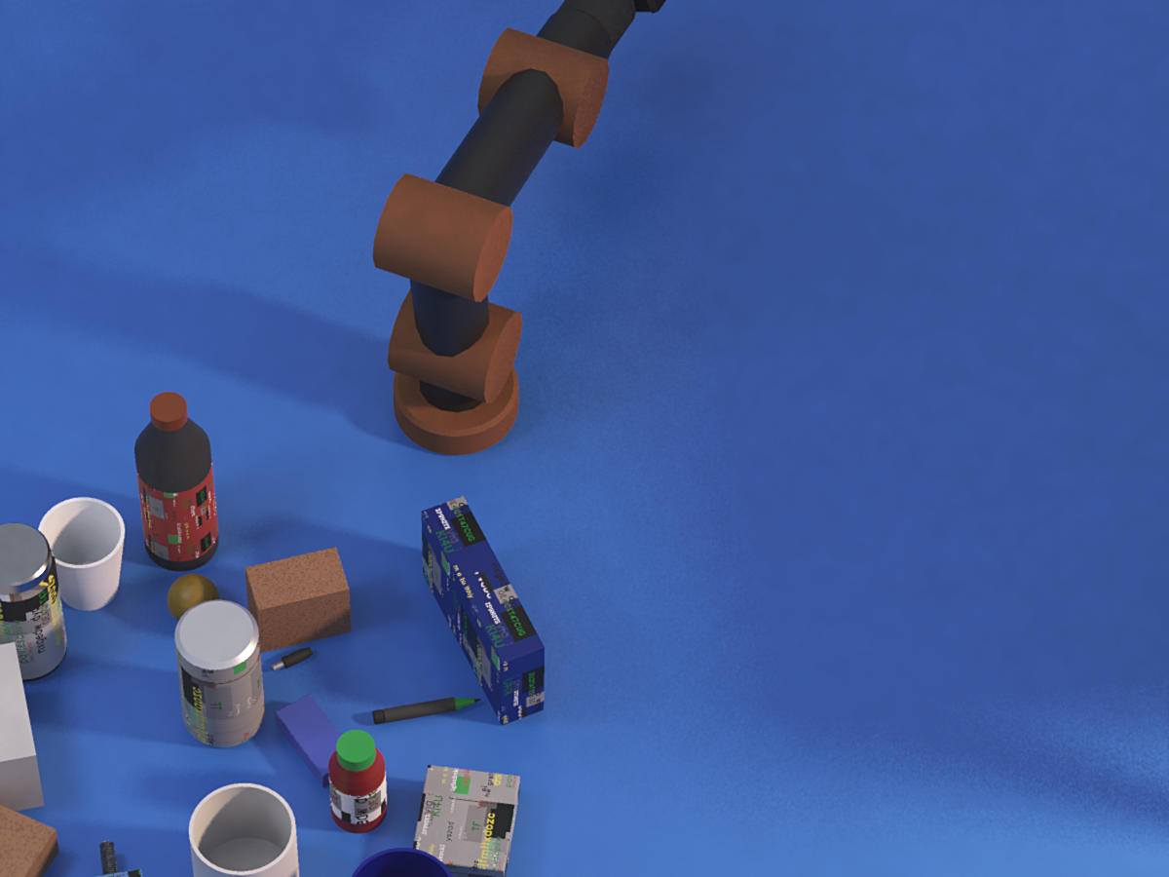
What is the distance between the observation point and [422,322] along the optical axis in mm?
3601

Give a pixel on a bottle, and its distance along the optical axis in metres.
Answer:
(358, 783), 3.439 metres

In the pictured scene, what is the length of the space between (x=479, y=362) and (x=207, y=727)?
38.0 cm

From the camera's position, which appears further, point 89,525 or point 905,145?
point 905,145

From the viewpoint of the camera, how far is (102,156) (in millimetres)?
3901

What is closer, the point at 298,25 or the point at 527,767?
the point at 527,767

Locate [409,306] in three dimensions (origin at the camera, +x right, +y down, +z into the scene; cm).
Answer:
(-14.5, -10.9, 364.0)

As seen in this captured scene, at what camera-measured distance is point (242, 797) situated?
343.7 cm

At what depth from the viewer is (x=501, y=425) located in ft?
12.149

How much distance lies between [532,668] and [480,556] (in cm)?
10.3

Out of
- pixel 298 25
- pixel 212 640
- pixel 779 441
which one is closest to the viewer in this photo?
pixel 212 640

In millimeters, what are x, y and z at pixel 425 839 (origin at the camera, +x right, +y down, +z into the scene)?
(-125, 315, 3460)

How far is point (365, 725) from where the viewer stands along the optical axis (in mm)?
3554

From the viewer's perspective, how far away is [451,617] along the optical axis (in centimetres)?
359.4

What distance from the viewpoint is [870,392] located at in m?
3.760

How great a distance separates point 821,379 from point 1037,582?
0.270 meters

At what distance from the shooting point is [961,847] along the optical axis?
349.6 centimetres

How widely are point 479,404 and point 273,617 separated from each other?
27.9cm
